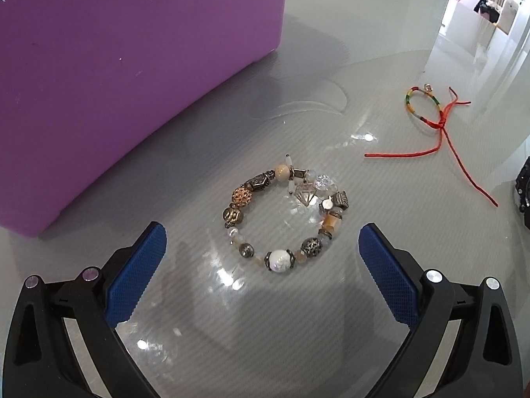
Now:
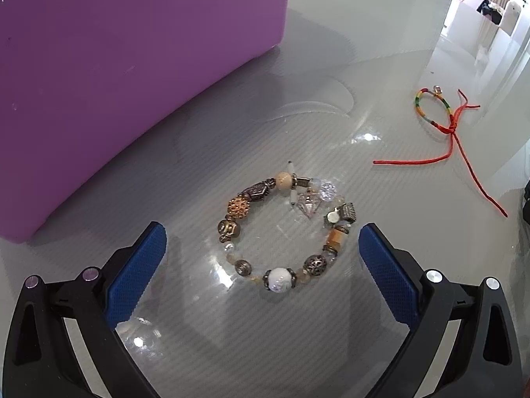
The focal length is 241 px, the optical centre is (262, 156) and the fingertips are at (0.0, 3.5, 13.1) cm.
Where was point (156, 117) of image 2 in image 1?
[165, 116]
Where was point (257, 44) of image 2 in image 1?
[256, 49]
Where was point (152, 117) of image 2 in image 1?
[162, 116]
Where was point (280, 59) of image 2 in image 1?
[278, 62]
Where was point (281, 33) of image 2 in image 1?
[278, 38]
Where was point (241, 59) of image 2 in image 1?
[241, 63]
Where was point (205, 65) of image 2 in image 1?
[209, 68]
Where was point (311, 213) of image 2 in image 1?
[307, 201]
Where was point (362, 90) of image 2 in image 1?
[355, 89]
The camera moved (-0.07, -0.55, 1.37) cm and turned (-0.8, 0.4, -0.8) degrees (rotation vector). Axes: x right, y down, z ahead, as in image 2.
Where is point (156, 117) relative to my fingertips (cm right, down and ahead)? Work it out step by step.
Match in image 1: (165, 116)
Lens distortion: small
Without the rotation = (165, 116) rotated by (0.8, -0.4, 0.8) degrees = (163, 111)
Shift in x = 163 - 156 = 7 px, too small to triangulate
Estimated depth ≈ 14.3 cm
Right of the camera ≈ -6.8 cm
Down from the camera ≈ -2.5 cm
Offset = (right, down, depth) - fingertips = (-6.8, -2.5, 14.3) - (0.0, 3.5, 13.1) = (-6.8, -6.0, 1.2) cm
If I closed now, would that point be between the fingertips? no
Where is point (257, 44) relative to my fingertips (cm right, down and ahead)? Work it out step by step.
Match in image 1: (256, 49)
Lens distortion: small
Without the rotation = (256, 49) rotated by (0.8, -0.4, 0.8) degrees = (256, 45)
Shift in x = 256 - 257 = -1 px, too small to triangulate
Estimated depth ≈ 17.5 cm
Right of the camera ≈ -0.4 cm
Down from the camera ≈ -8.8 cm
Offset = (right, down, depth) - fingertips = (-0.4, -8.8, 17.5) - (0.0, 3.5, 13.1) = (-0.4, -12.3, 4.4) cm
If I closed now, would that point be between the fingertips? no
